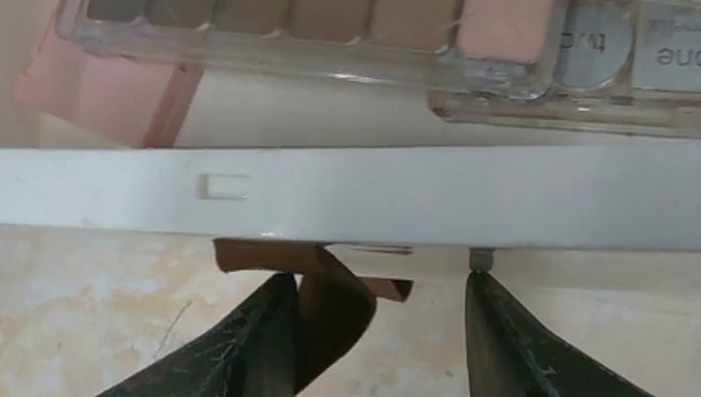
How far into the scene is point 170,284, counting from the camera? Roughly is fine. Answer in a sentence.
The estimated depth of point 170,284 from the camera is 29 centimetres.
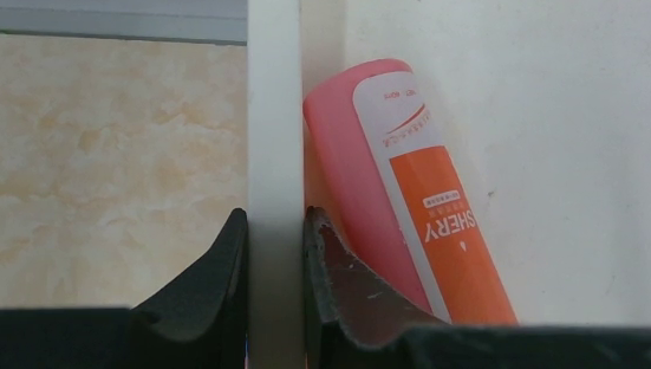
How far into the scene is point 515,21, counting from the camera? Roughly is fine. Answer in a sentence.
The estimated depth of point 515,21 from the camera is 17 centimetres.
